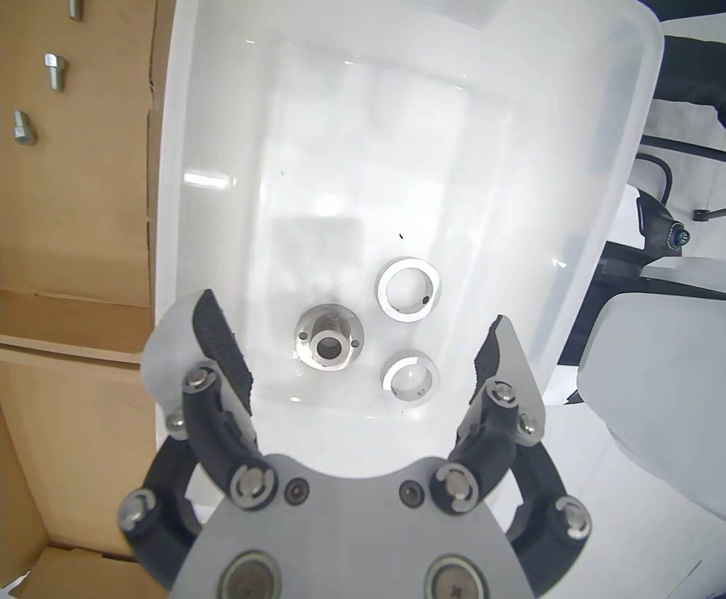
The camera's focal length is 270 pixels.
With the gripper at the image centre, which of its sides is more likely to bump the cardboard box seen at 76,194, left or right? left
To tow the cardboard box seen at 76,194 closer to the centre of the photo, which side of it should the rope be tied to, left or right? right
